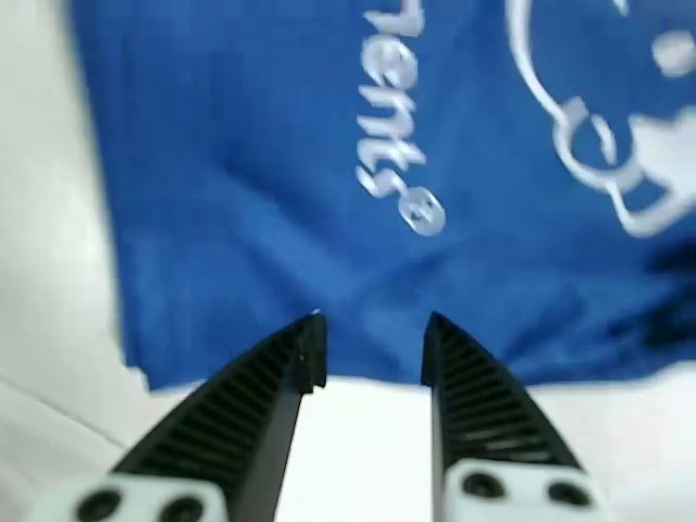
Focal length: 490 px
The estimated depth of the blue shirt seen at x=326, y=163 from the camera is 6.1 inches.
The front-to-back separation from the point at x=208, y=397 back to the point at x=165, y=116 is 2.1 inches.
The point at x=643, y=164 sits 6.0 inches from the camera.
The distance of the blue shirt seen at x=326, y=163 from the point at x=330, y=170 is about 0.1 inches.
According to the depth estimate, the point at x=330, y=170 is 6.1 inches from the camera.
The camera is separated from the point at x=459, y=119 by 5.9 inches.
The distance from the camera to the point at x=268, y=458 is 3.7 inches.
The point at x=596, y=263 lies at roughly 6.4 inches from the camera.
